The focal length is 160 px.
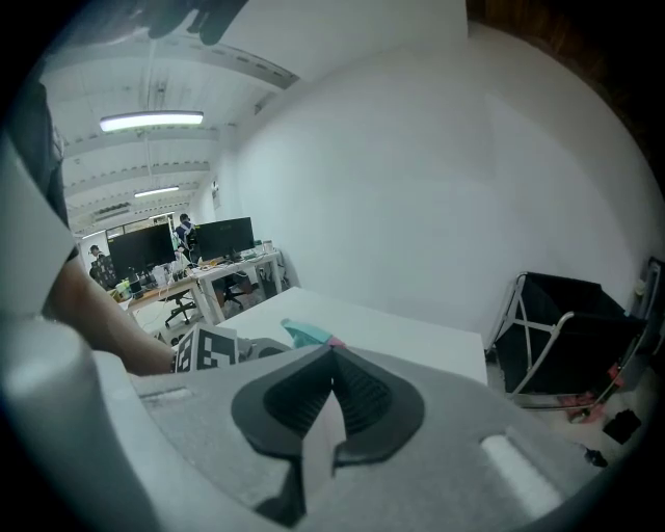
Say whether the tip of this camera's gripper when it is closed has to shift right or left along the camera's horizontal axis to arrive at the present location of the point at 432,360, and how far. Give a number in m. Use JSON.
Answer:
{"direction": "right", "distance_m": 0.250}

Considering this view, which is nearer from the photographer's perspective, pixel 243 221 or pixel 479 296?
pixel 479 296

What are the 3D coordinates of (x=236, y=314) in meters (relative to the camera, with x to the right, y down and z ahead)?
(-1.315, 0.631, 1.835)

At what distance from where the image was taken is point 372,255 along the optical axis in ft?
3.99

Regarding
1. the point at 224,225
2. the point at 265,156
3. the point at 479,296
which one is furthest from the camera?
the point at 265,156

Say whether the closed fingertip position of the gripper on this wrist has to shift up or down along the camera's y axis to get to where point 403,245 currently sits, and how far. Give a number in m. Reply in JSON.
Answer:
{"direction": "up", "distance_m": 0.205}

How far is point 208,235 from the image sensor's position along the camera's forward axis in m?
1.25

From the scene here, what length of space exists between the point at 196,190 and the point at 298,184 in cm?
418.8

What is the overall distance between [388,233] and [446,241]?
1.321 feet

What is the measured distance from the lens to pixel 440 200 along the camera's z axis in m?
0.83

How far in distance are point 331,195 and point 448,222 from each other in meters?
0.91

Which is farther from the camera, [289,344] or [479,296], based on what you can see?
[479,296]

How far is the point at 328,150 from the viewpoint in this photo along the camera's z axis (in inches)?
44.45

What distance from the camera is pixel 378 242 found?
1.16 meters

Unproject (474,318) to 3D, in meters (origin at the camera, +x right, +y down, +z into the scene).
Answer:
(0.995, 0.368, 0.869)

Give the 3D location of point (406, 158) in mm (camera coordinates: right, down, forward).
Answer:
(469, -712, 851)

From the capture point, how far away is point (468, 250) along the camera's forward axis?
80.9 cm

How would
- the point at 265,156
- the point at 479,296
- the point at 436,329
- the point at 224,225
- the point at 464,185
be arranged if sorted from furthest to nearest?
the point at 265,156
the point at 224,225
the point at 479,296
the point at 464,185
the point at 436,329

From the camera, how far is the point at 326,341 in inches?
6.70

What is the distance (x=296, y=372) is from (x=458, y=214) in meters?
1.12

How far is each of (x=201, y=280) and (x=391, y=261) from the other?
1586 millimetres

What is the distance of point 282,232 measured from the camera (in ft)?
5.81

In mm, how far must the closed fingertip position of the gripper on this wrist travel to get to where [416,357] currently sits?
360

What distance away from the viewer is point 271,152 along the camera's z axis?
1.49 metres

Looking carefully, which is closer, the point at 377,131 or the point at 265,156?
the point at 377,131

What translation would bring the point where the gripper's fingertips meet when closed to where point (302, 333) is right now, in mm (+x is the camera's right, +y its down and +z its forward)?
(-34, 32, 83)

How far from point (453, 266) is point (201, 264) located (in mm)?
2265
